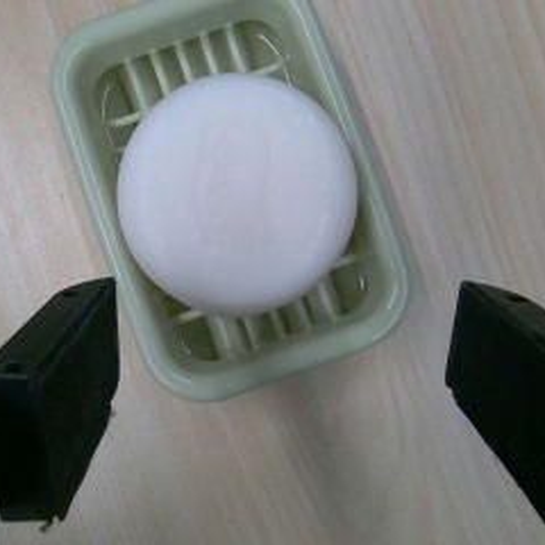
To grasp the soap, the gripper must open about 6.3cm.
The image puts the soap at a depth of 12.7cm.
